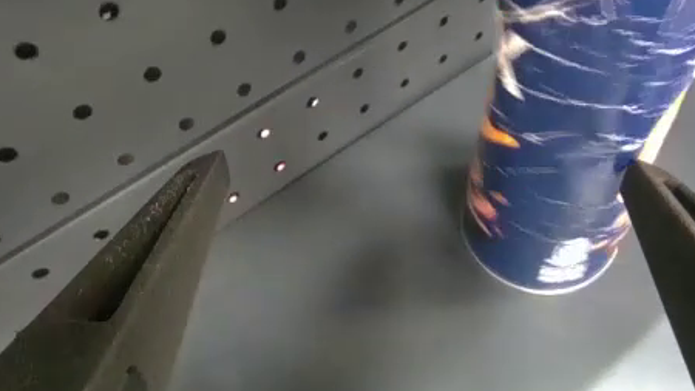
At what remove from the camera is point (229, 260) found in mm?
225

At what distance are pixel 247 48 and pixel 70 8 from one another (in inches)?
2.24

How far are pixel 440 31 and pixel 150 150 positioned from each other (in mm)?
140

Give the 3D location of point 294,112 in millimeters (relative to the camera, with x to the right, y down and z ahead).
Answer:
(-22, -35, 215)

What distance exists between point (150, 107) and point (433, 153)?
126 mm

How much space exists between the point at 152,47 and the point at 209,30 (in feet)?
0.062

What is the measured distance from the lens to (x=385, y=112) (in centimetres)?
25.1

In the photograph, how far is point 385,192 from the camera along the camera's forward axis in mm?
233

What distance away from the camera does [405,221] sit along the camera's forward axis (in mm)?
223

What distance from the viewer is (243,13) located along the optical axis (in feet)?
0.568

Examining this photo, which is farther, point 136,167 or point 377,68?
point 377,68

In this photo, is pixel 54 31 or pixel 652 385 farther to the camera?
pixel 652 385

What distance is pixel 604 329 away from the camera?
0.186 m

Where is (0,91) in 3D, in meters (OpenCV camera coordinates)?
(-0.095, -0.029, 0.146)

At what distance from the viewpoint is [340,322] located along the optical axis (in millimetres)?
203

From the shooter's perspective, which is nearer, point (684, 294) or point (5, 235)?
point (684, 294)

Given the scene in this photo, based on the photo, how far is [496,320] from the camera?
0.194 meters

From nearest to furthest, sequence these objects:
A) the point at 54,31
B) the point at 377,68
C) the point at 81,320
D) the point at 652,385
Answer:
the point at 81,320
the point at 54,31
the point at 652,385
the point at 377,68

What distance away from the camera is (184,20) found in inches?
6.43

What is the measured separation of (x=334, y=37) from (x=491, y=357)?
0.455ft

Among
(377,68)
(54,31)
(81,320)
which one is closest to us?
(81,320)

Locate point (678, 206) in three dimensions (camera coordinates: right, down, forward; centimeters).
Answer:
(7.0, 0.2, 10.1)

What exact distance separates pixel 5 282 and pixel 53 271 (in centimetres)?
1.5
